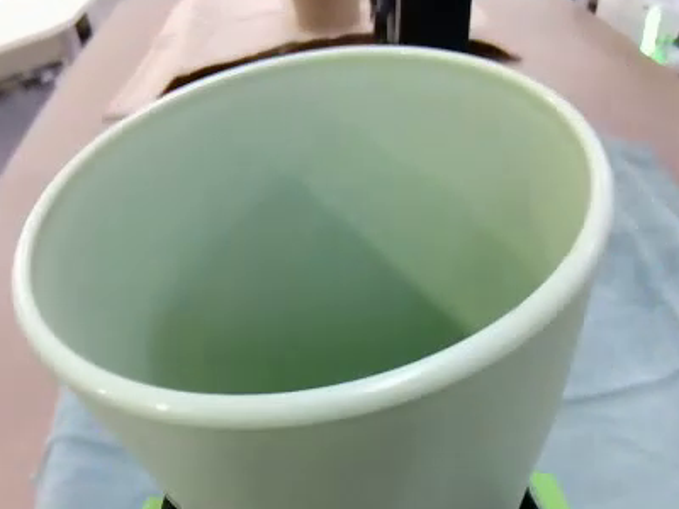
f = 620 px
Tell me by how much the point at 600,401 is farther from the camera than the point at 409,284. A rough figure will do. Answer in a sentence. The point at 600,401 is farther from the camera than the point at 409,284 by 10 centimetres.
Tell me by how much the point at 606,258 is farther from the camera than the point at 292,486. A rough figure will do. Answer in a sentence. The point at 606,258 is farther from the camera than the point at 292,486 by 23 centimetres.
Tell me by how much the point at 121,470 is farther from the camera than the point at 538,504. A rough figure will do. Answer in a sentence. The point at 121,470 is farther from the camera than the point at 538,504 by 11 centimetres.
For this image, determine the depth of the point at 618,336. A rough figure will do. Answer in a sentence. The distance from the camera to the point at 618,336 is 26 centimetres.
Please estimate how far the point at 538,504 lies from the point at 409,284. A rough figure will do. Answer in a sentence. The 3D distance between the point at 538,504 and the point at 409,284 comes to 5 centimetres.
How far would I have to move to get from the point at 606,258 to the point at 121,470 in a straight line? A rough figure will do. Answer in a sentence. The actual distance between the point at 606,258 and the point at 121,470 is close to 25 centimetres.
